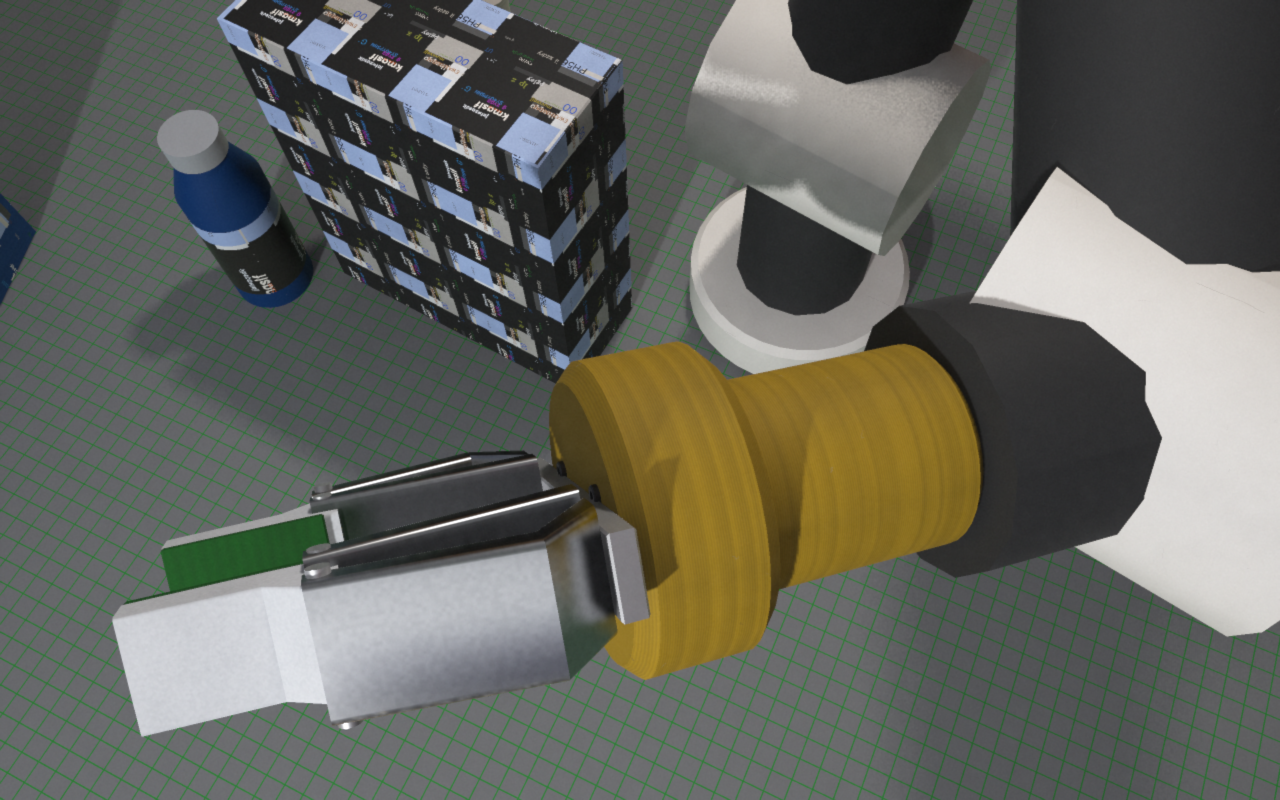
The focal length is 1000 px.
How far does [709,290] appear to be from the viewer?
0.561 meters

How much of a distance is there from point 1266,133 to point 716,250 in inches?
13.57

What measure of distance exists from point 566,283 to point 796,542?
0.907 ft

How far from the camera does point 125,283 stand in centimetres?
61.0

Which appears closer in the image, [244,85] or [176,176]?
[176,176]

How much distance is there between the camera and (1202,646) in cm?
50.5

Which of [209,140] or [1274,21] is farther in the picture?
[209,140]

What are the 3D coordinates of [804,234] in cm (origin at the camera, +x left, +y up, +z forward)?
(-8.0, 8.0, 48.8)

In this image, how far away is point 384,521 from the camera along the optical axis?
0.813 ft

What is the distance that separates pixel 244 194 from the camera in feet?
1.713

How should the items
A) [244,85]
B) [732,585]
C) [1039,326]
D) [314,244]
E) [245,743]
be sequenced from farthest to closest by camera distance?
[244,85] > [314,244] > [245,743] > [1039,326] > [732,585]

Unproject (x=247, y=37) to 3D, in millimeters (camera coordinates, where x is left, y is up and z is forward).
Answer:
(169, 156, 432)

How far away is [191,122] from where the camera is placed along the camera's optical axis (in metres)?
0.500

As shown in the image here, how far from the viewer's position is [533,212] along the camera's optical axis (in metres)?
0.425

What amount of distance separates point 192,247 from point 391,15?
0.868 ft

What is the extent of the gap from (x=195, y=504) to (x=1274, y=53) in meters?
0.517

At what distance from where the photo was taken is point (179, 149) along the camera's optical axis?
1.616 ft
